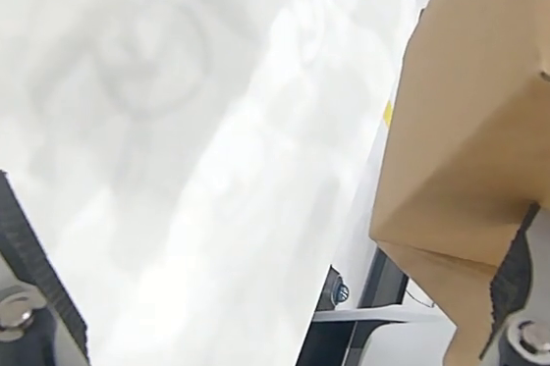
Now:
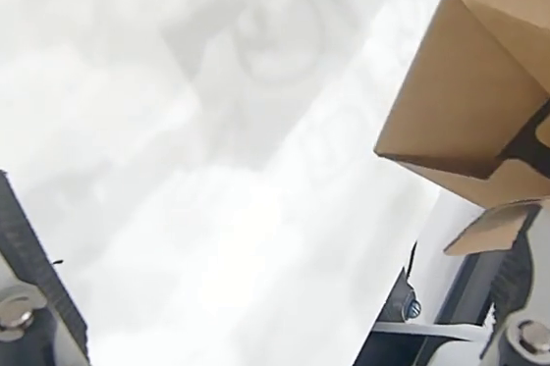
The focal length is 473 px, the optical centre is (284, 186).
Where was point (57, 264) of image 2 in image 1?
out of view
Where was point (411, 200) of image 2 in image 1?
[328, 198]
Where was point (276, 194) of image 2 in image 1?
[187, 220]
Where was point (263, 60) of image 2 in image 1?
[155, 79]
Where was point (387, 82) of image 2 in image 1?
[291, 84]
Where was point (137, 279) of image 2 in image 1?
hidden
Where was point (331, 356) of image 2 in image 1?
out of view
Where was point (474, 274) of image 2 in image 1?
hidden
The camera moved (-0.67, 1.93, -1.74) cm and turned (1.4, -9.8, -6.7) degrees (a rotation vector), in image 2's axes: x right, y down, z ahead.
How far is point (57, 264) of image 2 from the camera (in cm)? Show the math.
Match in image 1: out of view, so can't triangulate
Depth ≈ 21.8 cm
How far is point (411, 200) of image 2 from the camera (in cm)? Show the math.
Match in image 1: (328, 198)
Lens distortion: small
With the camera's turn undone = (328, 198) rotated by (-1.4, 9.8, 6.7) degrees = (409, 220)
Disparity in y = 220 - 200 = 20 px
Pixels from centre = 220 - 186 = 34 px
Depth = (focal length × move down - pixels from centre × move ahead) / disparity = (473 × 1.93 - 34 × (-1.74)) / 20 = (912.89 - (-59.16)) / 20 = 972.05 / 20 = 48.6 cm
